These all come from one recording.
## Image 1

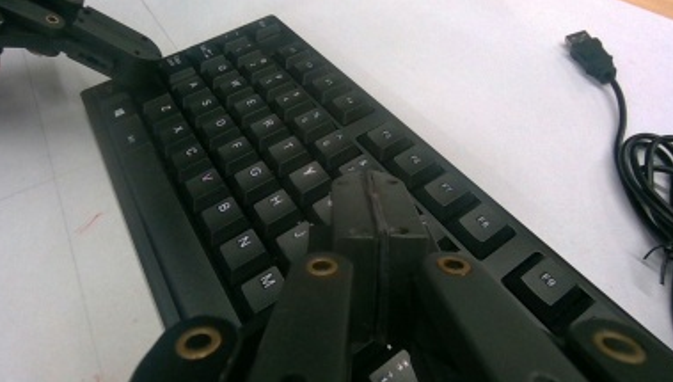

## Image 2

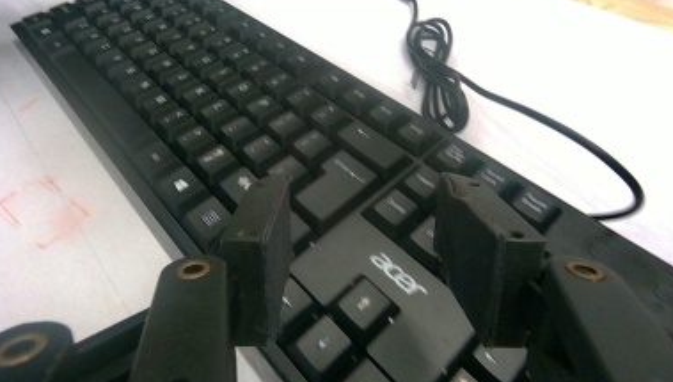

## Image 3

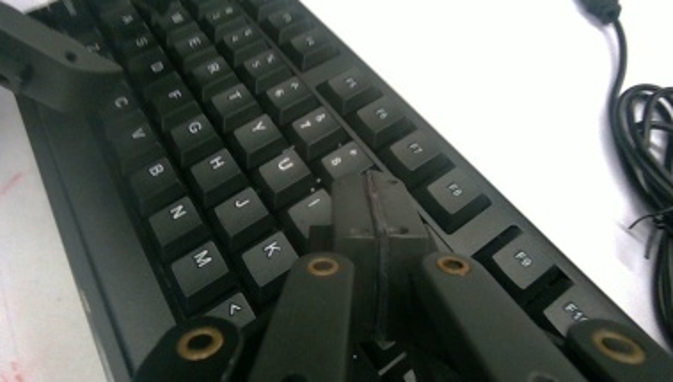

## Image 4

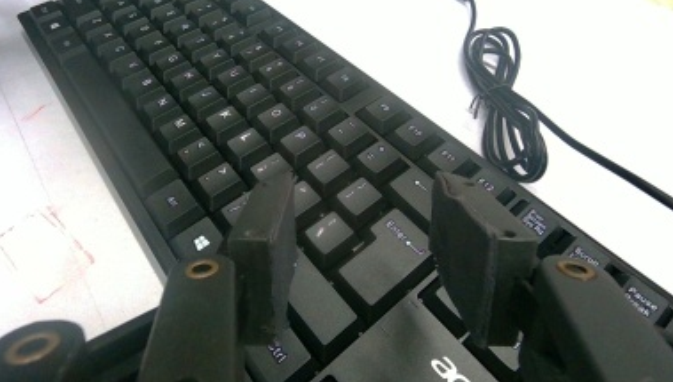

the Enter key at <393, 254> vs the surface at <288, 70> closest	the Enter key at <393, 254>
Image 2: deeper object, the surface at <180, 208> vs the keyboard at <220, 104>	the keyboard at <220, 104>
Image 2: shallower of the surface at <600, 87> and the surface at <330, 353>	the surface at <330, 353>
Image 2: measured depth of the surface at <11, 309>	150 millimetres
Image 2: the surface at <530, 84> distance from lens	247 millimetres
